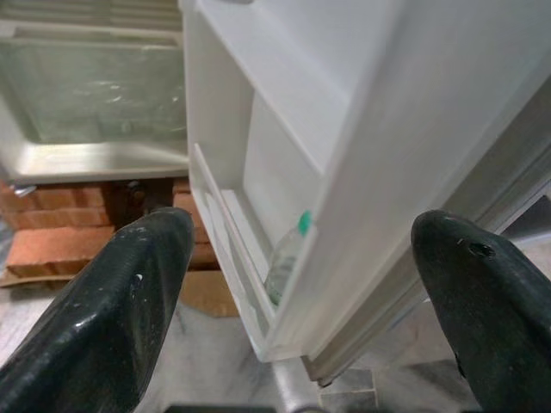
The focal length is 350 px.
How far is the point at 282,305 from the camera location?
0.343m

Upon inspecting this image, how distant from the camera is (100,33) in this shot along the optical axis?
1.893ft

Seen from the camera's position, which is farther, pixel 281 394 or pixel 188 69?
pixel 281 394

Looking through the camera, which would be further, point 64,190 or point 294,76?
point 64,190

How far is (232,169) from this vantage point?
0.583 meters

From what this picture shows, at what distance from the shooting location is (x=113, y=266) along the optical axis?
64mm

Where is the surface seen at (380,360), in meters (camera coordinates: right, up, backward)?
(0.248, -0.363, -0.819)

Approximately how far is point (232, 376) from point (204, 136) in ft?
1.685

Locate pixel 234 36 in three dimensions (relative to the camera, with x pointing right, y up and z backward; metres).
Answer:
(-0.042, 0.172, -0.347)

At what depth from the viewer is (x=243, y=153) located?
0.568 metres

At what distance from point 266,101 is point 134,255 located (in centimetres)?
24.5

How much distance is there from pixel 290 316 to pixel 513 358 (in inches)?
12.30

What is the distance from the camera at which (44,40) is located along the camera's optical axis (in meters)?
0.567

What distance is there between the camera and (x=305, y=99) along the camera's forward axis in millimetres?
298

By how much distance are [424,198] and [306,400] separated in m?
0.655

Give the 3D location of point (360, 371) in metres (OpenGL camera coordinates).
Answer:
(0.193, -0.376, -0.795)

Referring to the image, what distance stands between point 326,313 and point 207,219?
0.270 meters

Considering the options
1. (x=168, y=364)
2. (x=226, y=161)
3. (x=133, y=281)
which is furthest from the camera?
(x=168, y=364)

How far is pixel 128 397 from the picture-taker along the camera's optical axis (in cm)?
6.5

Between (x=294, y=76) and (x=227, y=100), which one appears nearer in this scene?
(x=294, y=76)

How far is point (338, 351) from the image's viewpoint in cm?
45.1

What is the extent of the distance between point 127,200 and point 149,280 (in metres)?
0.923

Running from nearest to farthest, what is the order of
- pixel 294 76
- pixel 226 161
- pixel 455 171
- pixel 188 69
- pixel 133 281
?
pixel 133 281
pixel 455 171
pixel 294 76
pixel 188 69
pixel 226 161
